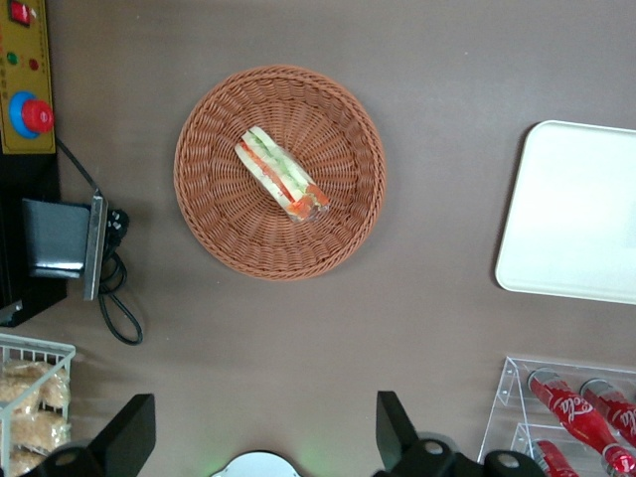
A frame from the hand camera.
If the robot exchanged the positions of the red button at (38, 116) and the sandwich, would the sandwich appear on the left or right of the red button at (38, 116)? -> left
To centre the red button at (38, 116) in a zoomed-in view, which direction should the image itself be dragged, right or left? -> right
